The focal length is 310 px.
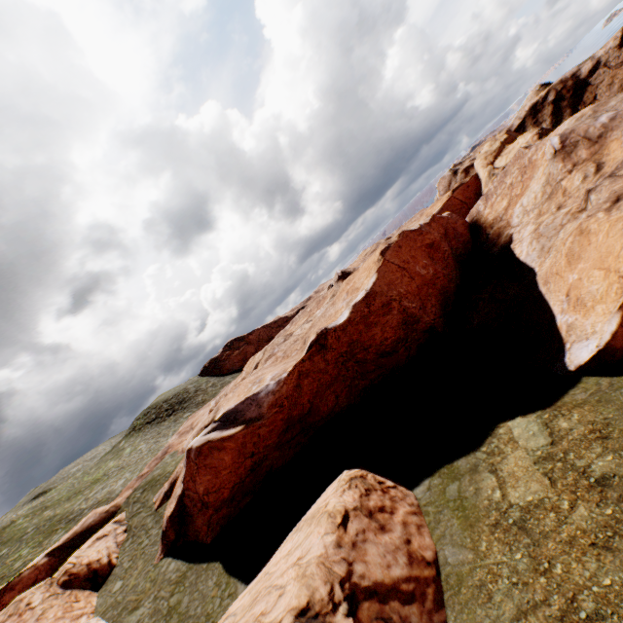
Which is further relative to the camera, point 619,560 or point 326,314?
point 326,314

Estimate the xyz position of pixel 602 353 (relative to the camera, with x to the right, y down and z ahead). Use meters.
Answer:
(13.23, 1.93, 14.18)

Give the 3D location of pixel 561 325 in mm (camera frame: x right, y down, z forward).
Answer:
(13551, 766, 16906)

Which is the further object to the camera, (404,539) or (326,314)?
(326,314)

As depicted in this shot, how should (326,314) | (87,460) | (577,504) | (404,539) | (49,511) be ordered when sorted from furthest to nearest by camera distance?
(87,460) → (49,511) → (326,314) → (404,539) → (577,504)

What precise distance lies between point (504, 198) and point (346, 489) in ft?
110

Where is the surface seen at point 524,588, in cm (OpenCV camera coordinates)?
(626, 815, 916)

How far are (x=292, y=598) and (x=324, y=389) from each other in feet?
43.4

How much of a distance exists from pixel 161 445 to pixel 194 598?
3240 centimetres

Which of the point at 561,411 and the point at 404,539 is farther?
the point at 561,411

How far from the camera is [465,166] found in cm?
6075

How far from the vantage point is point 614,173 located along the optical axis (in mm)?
19500

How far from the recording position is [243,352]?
219 ft

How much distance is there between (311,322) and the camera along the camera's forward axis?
1255 inches

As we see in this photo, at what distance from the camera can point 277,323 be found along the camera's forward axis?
70750mm

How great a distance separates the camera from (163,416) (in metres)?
55.1

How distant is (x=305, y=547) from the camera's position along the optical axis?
11672 millimetres

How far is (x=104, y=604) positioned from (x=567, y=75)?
256 ft

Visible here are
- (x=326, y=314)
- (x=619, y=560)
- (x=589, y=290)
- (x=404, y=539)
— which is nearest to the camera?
(x=619, y=560)

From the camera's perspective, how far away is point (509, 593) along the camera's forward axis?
9250mm

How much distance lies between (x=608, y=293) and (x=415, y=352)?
42.4 feet

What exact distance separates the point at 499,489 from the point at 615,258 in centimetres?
1193

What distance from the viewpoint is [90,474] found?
158 ft
